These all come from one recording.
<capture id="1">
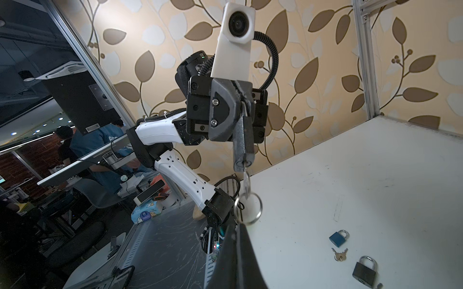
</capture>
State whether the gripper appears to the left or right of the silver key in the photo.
Left
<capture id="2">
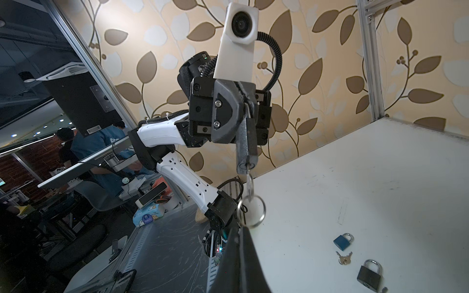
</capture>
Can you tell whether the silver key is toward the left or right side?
Right
